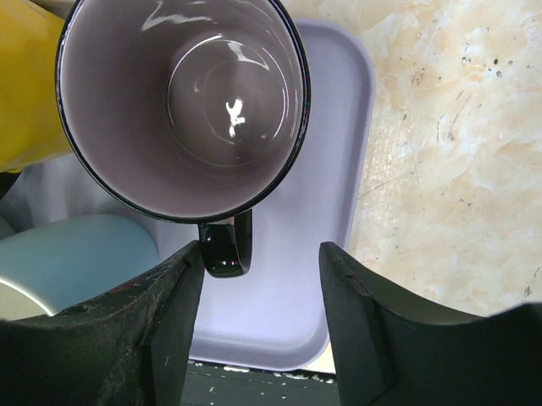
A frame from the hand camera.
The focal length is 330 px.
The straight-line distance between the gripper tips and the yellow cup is 4.5 inches.
